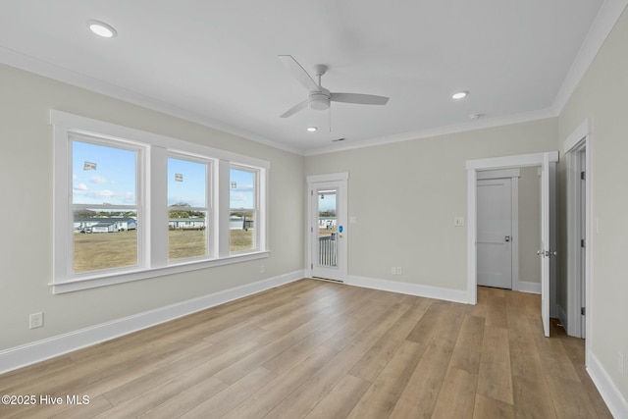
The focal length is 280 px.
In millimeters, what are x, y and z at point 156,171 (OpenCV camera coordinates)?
(-1977, -480, 3488)

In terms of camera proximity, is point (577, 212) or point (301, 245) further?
point (301, 245)

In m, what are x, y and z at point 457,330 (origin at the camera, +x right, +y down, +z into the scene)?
(1.69, 1.42, 3.27)

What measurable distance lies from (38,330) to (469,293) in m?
5.16

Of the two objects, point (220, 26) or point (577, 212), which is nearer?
point (220, 26)

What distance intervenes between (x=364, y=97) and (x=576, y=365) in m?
3.03

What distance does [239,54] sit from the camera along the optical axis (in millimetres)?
2445

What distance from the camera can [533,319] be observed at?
3.59 metres

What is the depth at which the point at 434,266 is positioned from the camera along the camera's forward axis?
14.8 feet

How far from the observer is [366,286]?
5172mm

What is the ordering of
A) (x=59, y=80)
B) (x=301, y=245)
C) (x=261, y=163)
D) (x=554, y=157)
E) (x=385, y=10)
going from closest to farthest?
(x=385, y=10), (x=59, y=80), (x=554, y=157), (x=261, y=163), (x=301, y=245)

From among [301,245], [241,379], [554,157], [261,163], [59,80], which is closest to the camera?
[241,379]

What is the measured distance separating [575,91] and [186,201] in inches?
186

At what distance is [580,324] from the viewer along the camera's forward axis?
119 inches

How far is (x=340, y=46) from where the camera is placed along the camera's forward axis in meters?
2.32

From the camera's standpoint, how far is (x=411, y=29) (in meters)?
2.11

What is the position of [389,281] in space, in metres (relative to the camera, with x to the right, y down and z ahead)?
(1.33, 1.27, 4.94)

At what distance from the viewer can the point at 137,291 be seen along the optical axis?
3.29 meters

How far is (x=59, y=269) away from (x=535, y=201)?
6769 millimetres

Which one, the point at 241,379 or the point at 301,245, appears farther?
the point at 301,245

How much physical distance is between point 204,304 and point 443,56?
4151 millimetres

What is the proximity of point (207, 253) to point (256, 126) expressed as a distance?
2.13m

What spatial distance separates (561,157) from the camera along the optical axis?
3486 millimetres
